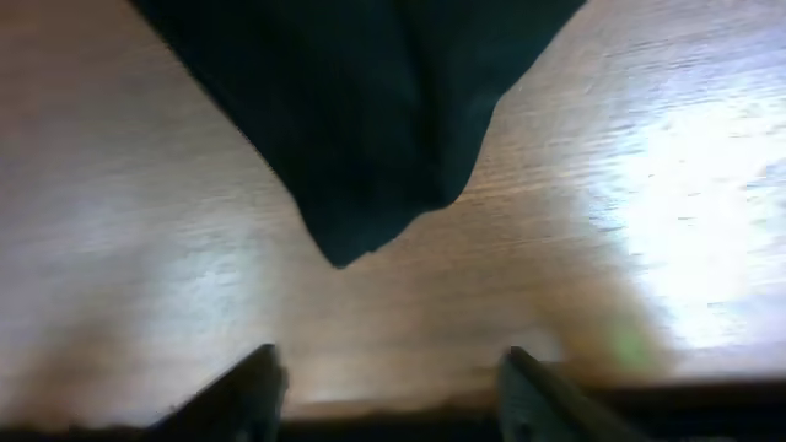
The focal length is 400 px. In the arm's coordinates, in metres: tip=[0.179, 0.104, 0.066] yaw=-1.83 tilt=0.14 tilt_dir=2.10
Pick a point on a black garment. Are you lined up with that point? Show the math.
Black garment: pixel (359, 85)
Going straight down, the gripper lands at: (406, 233)
Error right in the image ≈ -0.017 m
Error up in the image ≈ 0.050 m
Image right, in the arm's axes = (cos(yaw), sin(yaw)) = (cos(-1.83), sin(-1.83)) = (-0.256, -0.967)
Image up, in the arm's axes = (-sin(yaw), cos(yaw)) = (0.967, -0.256)
Move = error right × image right + error up × image up = -0.017 × (-0.256, -0.967) + 0.050 × (0.967, -0.256) = (0.053, 0.004) m
Target = tip + move = (0.179, 0.104) + (0.053, 0.004) = (0.232, 0.108) m
Length of the move = √(0.053² + 0.004²) = 0.053 m
Lined up (within 0.02 m)? 0.053 ≥ 0.02, so no
